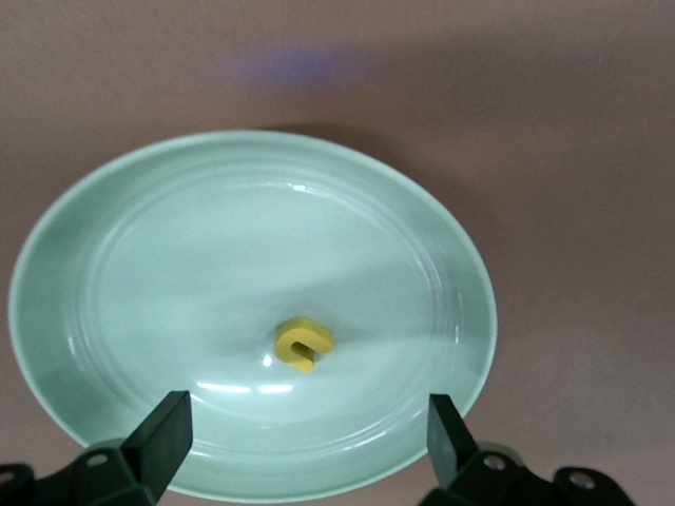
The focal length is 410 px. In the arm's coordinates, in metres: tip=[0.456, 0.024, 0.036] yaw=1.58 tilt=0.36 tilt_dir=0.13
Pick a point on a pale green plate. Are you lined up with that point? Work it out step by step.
Pale green plate: pixel (160, 274)
Going straight down, the gripper lands at: (313, 353)
Error right in the picture ≈ -0.063 m
Error up in the picture ≈ 0.042 m
Picture right, in the arm's axes = (cos(yaw), sin(yaw)) = (cos(1.58), sin(1.58)) = (-0.009, 1.000)
Picture up, in the arm's axes = (-sin(yaw), cos(yaw)) = (-1.000, -0.009)
Move = error right × picture right + error up × picture up = -0.063 × (-0.009, 1.000) + 0.042 × (-1.000, -0.009) = (-0.041, -0.063) m
Goal = tip + move = (0.456, 0.024) + (-0.041, -0.063) = (0.415, -0.039) m
Length of the move = √((-0.041)² + (-0.063)²) = 0.075 m
Lined up (within 0.02 m)? 0.075 ≥ 0.02, so no
